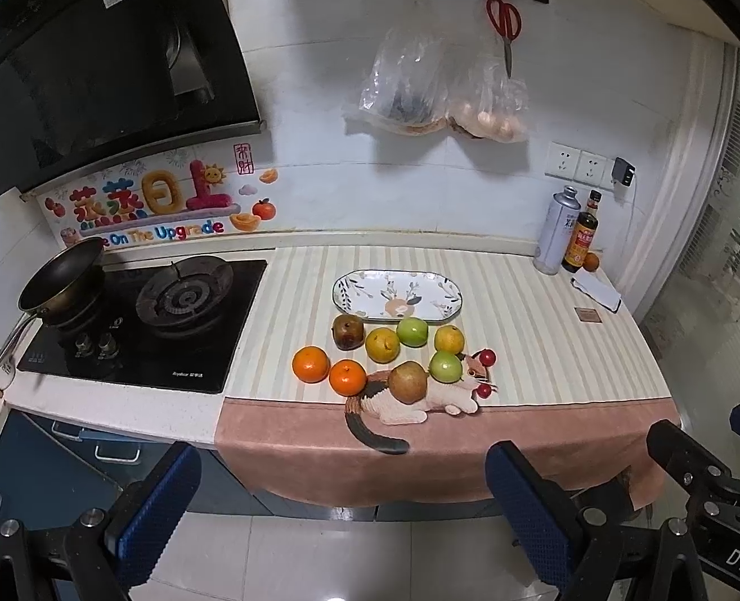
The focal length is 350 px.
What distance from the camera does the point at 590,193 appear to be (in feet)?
2.533

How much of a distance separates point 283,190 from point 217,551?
1.234 m

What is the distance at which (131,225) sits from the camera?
84.0cm

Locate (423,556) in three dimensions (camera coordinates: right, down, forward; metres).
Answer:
(0.210, 0.887, 0.961)

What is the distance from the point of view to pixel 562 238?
784 millimetres

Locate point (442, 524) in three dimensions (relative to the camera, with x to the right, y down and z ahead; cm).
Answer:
(28.5, 80.5, 105.1)

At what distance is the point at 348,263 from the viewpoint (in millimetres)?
861

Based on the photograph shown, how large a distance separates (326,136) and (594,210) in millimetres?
707

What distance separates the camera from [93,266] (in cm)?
66.4

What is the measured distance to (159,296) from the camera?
0.730 meters

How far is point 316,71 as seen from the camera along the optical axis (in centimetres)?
61.0

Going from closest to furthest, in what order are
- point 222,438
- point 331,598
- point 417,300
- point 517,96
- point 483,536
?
point 222,438 < point 517,96 < point 417,300 < point 331,598 < point 483,536

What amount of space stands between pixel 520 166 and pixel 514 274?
28.1 cm

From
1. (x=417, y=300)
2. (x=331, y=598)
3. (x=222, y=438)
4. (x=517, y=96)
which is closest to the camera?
(x=222, y=438)

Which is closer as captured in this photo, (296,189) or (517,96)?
(517,96)

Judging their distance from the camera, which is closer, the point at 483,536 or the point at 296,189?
the point at 296,189

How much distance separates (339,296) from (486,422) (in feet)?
1.296

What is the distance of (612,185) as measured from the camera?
747 mm

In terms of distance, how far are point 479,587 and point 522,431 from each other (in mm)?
850

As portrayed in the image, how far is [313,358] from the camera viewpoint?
0.585m

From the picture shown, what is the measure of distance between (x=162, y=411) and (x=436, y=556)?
3.400 ft

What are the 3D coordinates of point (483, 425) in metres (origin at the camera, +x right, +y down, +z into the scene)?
(0.196, 0.208, 0.538)

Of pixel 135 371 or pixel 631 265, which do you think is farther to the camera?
pixel 631 265
